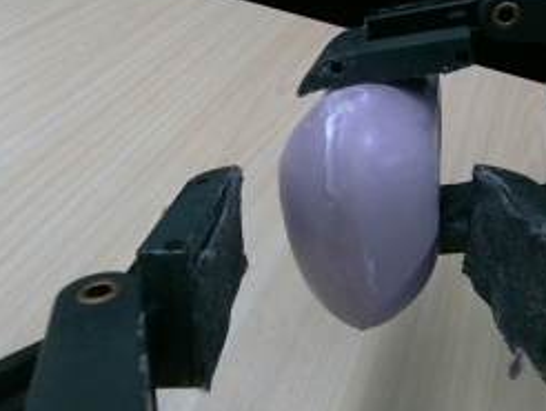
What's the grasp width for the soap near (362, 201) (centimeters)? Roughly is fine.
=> 3cm
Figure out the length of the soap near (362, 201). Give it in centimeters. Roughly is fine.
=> 4cm
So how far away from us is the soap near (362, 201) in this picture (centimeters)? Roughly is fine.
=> 7cm
